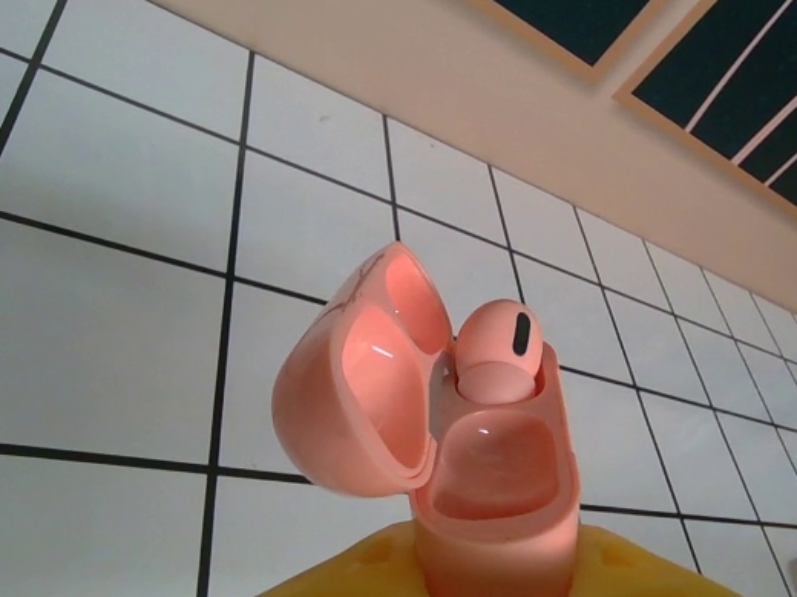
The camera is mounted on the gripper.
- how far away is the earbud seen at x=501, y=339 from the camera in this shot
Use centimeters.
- 9.8 centimeters
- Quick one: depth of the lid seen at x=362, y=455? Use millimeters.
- 66 millimeters
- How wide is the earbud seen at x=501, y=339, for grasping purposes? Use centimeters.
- 1.5 centimeters
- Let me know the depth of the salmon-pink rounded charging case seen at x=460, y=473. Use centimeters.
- 8.3 centimeters
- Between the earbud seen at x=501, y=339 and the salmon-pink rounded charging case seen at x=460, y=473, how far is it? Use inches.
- 1.0 inches
